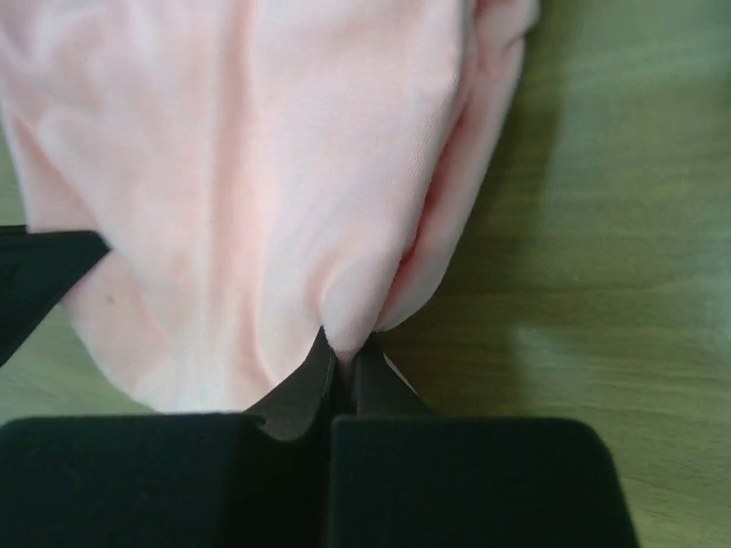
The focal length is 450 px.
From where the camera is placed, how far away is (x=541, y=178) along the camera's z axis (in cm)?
15.2

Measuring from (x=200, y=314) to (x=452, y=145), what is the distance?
0.127 m

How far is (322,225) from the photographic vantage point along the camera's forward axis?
0.148m

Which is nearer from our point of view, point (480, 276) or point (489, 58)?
point (489, 58)

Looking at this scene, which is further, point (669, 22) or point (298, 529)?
point (669, 22)

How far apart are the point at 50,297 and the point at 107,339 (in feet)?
0.102

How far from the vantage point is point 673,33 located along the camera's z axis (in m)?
0.124

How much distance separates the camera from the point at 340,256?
0.136 metres

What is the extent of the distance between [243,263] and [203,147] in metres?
0.051

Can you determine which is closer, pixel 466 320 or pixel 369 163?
pixel 369 163

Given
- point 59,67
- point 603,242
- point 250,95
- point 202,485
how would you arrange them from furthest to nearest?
point 59,67 > point 250,95 > point 603,242 > point 202,485

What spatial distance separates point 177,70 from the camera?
7.20 inches

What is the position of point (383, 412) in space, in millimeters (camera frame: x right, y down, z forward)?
(3, 24, 79)

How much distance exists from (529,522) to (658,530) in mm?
177

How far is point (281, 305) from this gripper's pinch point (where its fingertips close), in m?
0.029

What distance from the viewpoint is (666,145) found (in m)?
0.131

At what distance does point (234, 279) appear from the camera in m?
0.184

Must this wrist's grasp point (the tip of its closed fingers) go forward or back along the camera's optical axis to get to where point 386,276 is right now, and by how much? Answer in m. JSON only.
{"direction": "back", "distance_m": 0.028}

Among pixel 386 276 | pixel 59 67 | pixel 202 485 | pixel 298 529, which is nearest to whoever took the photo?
pixel 202 485

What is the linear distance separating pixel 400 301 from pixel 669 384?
0.313ft

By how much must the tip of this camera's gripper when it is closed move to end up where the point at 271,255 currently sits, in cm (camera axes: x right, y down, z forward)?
(-3.1, -2.8, 2.0)

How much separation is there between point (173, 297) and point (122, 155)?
0.222 ft

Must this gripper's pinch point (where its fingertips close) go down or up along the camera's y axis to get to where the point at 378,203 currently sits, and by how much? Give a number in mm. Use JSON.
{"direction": "up", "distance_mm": 41}

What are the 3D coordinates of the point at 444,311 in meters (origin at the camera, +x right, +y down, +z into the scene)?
(0.031, 0.014, 0.185)

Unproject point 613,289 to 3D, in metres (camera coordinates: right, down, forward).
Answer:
(0.082, 0.004, 0.148)

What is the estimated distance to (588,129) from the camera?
0.141 m

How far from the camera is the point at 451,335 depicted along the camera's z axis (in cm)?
18.6
